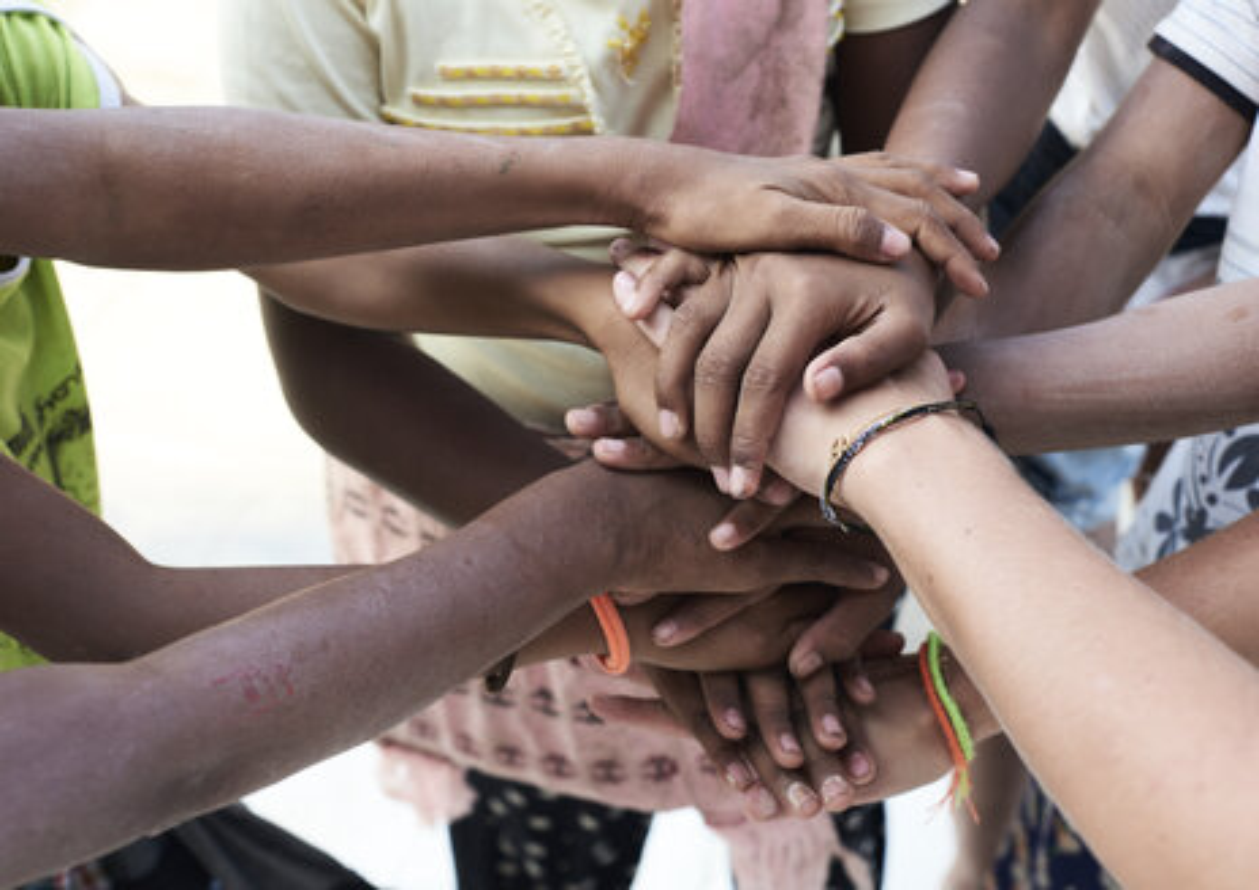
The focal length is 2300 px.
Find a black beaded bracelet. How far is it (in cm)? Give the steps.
Pixel: (872, 432)
Endpoints: (820, 497), (970, 400)
Apparent size = √((970 - 820)² + (497 - 400)²) = 179 px
Physical size ≈ 5.8 cm
Distance = focal length · physical size / apparent size = 2300 · 5.8 / 179 = 74.5 cm
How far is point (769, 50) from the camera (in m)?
0.876
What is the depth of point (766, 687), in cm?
85.7
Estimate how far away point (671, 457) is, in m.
0.823
